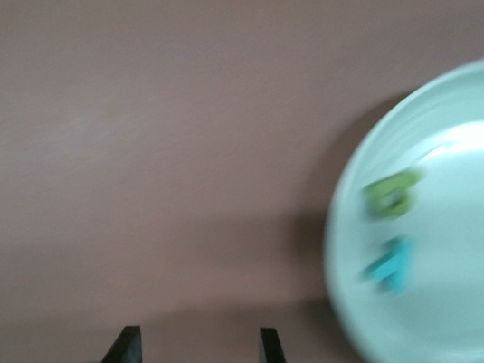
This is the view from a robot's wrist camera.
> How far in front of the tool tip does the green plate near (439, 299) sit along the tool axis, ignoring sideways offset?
~57 millimetres
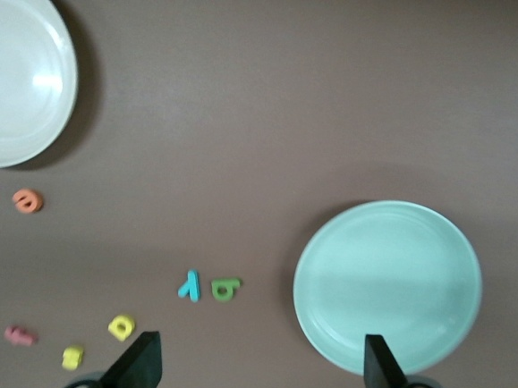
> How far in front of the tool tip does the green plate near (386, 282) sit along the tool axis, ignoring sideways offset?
~220 millimetres
